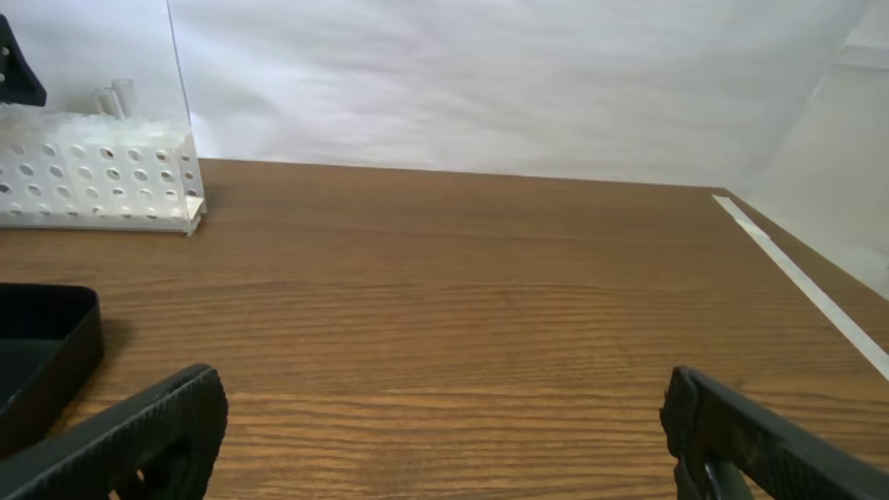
What's the distance between the gripper's fingertips and the rack at (96, 181) in centimetres? The distance from the fingertips to the rack at (96, 181) is 43.3 centimeters.
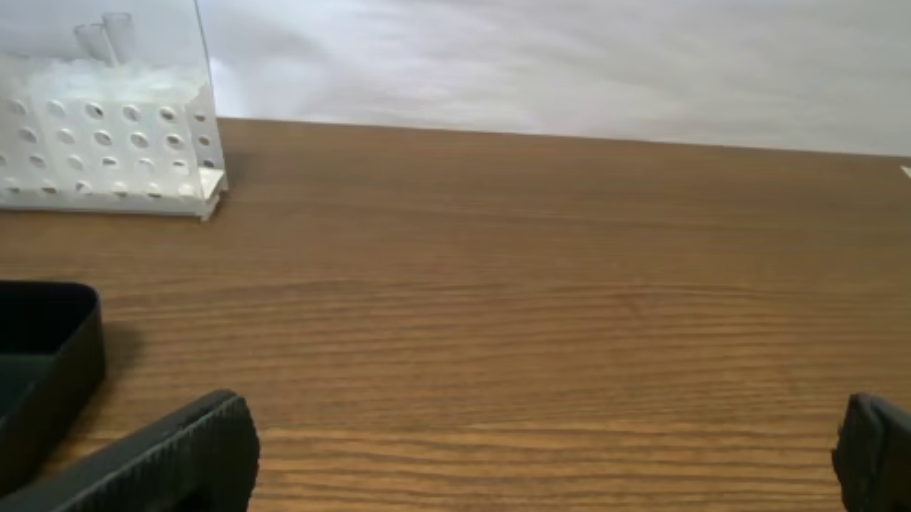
What's the distance between the gripper's fingertips and the rack at (87, 137) in centimetres? The distance from the fingertips to the rack at (87, 137) is 42.9 centimeters.
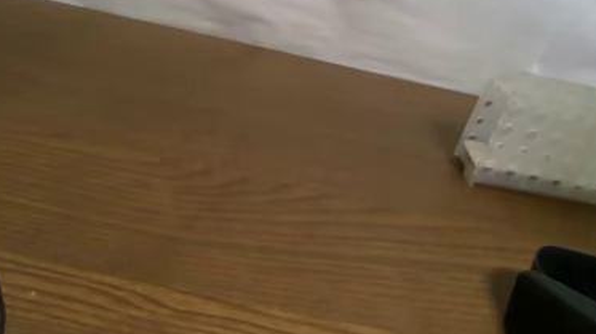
What's the distance between the gripper's fingertips and the rack at (574, 144) in centimetres? The distance from the fingertips to the rack at (574, 144) is 44.5 centimeters.
